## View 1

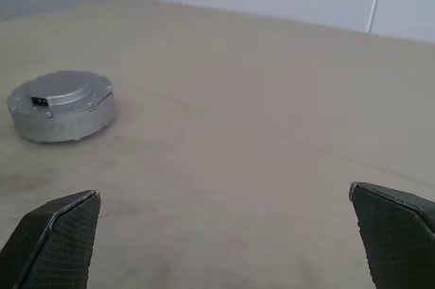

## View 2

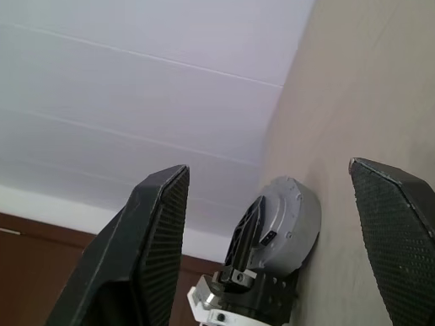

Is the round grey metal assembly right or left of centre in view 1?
left

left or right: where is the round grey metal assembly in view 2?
right

